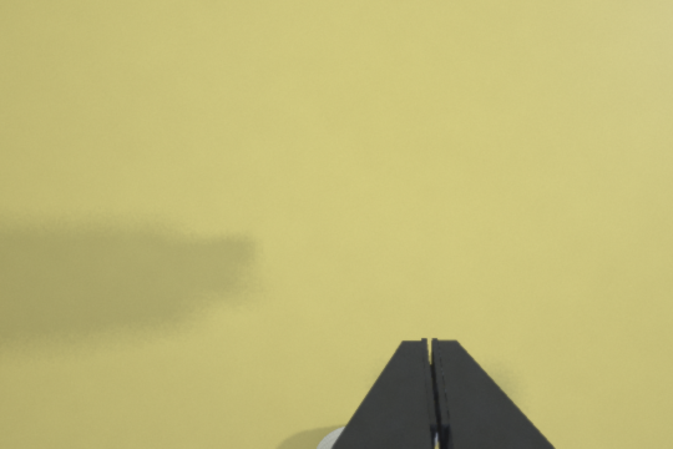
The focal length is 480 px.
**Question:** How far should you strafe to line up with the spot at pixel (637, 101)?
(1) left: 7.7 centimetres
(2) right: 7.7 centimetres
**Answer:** 2

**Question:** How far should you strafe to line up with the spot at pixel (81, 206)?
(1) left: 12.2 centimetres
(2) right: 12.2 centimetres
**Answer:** 1

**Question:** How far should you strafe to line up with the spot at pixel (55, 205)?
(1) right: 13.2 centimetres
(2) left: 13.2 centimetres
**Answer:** 2

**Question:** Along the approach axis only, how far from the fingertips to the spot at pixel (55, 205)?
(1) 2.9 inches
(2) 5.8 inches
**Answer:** 1

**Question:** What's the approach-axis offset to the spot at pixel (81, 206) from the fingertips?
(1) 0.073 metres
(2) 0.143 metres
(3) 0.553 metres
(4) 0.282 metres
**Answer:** 1

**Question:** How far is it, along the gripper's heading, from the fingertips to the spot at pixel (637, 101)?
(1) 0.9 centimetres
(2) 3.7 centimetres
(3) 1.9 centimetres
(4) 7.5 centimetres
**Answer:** 4

